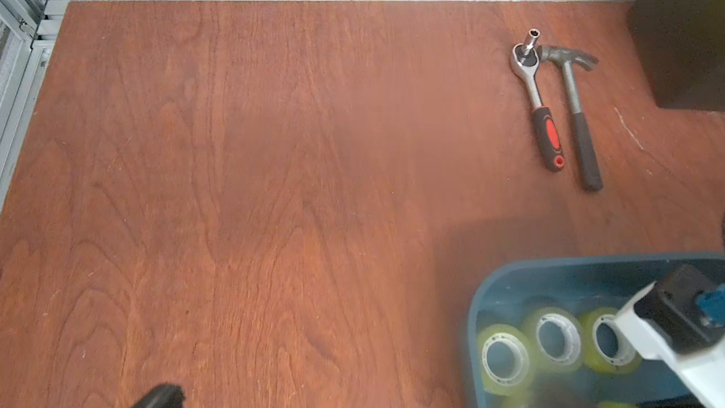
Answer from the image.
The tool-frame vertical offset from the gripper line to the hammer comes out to 11 mm up.
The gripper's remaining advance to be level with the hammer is 380 mm.
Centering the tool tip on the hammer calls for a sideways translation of 227 mm to the right.
